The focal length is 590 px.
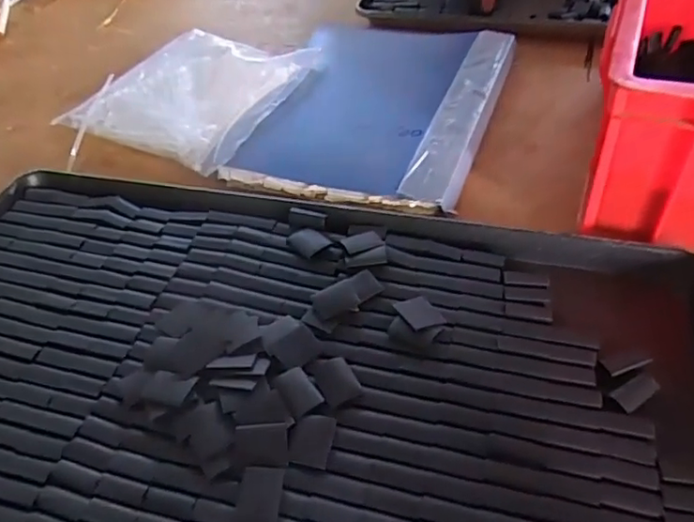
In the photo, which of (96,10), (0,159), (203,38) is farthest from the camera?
(96,10)

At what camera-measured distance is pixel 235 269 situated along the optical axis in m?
0.467

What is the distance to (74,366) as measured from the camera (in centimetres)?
41.4

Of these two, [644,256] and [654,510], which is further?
[644,256]

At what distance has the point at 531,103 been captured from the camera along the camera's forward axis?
624 mm

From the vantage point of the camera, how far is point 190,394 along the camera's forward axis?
0.382 m

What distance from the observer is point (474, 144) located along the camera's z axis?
55.6cm

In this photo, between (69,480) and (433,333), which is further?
(433,333)

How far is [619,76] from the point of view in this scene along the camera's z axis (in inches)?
15.17

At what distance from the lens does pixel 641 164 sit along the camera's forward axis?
0.420 m

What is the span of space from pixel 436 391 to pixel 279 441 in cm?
10.4

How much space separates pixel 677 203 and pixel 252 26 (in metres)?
0.617

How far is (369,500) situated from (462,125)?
365 mm

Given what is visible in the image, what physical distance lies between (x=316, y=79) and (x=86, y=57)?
346 millimetres

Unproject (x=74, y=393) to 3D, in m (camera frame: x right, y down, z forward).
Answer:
(-0.183, 0.089, 0.399)

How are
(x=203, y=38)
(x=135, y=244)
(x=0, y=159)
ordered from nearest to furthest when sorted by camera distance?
1. (x=135, y=244)
2. (x=0, y=159)
3. (x=203, y=38)

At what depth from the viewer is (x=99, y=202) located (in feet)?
1.779

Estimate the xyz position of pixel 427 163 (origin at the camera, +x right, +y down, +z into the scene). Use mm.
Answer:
(72, -87, 530)

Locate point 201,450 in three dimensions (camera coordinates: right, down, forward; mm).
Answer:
(-88, 114, 360)

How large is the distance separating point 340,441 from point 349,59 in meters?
0.468

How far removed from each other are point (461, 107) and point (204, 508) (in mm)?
429

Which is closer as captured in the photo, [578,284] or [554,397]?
[554,397]

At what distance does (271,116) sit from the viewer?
596mm
